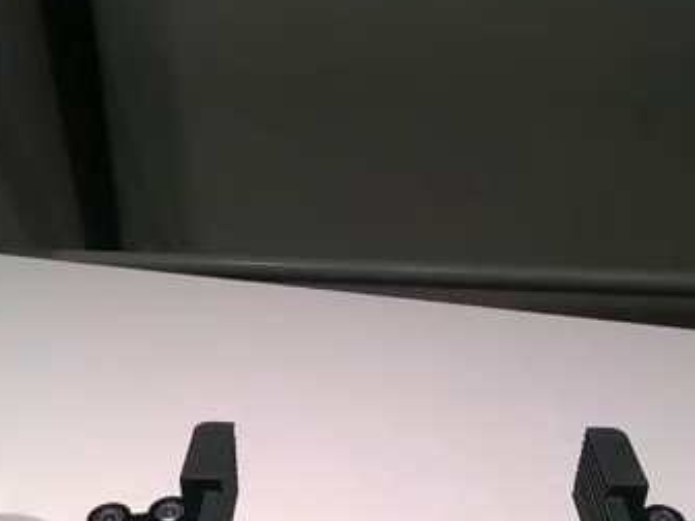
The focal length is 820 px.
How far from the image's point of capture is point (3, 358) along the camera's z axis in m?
0.420

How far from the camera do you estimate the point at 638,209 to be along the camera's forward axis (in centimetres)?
92.4

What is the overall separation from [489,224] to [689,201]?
0.727ft

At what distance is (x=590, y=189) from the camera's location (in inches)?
36.20

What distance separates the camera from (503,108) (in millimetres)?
894

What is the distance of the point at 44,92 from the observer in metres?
0.951

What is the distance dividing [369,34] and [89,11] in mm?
321

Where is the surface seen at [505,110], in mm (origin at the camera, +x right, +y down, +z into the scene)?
(170, -159, 894)

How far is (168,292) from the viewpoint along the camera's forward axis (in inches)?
19.20

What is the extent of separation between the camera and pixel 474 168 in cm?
92.6

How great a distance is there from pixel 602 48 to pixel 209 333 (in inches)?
23.23

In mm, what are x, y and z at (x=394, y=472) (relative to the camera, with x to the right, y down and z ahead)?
(20, 89, 334)

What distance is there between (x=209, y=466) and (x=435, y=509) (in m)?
0.180

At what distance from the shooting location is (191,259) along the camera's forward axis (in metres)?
0.806

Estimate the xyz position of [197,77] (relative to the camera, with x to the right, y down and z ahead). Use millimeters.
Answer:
(-165, -199, 924)

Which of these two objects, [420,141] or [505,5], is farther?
[420,141]

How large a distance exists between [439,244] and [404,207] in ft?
0.206

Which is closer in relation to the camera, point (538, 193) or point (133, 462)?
point (133, 462)

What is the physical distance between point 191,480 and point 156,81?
842 millimetres

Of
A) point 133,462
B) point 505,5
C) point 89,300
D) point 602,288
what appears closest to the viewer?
point 133,462

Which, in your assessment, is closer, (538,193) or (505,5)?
(505,5)

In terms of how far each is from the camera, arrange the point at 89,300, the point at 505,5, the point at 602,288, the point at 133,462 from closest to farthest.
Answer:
the point at 133,462 < the point at 89,300 < the point at 602,288 < the point at 505,5

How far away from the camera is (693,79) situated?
856 millimetres
